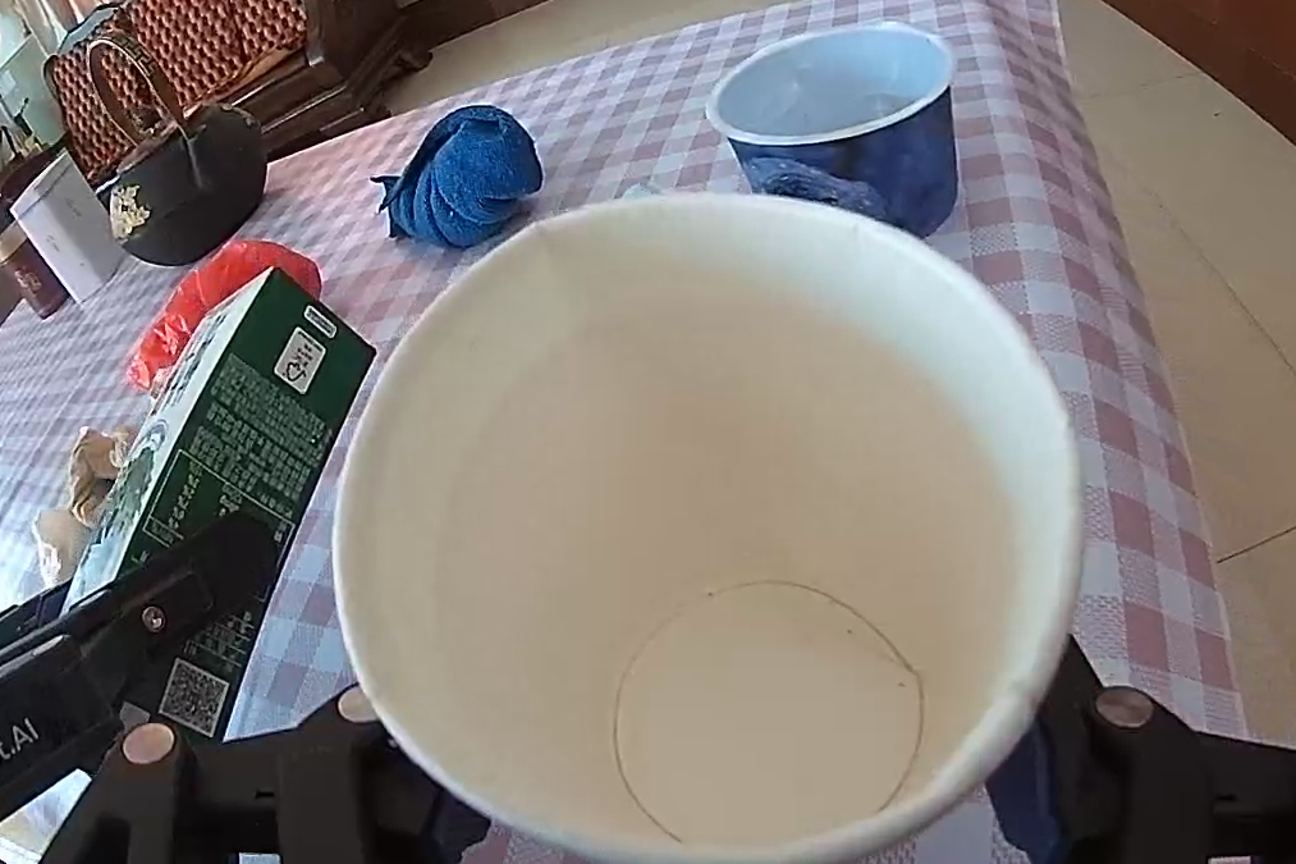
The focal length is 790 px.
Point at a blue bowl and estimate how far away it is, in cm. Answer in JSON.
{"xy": [813, 96], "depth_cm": 28.2}
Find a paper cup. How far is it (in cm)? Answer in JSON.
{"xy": [706, 517], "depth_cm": 11.7}
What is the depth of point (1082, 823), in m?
0.063
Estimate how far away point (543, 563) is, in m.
0.099
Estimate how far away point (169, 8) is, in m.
2.088
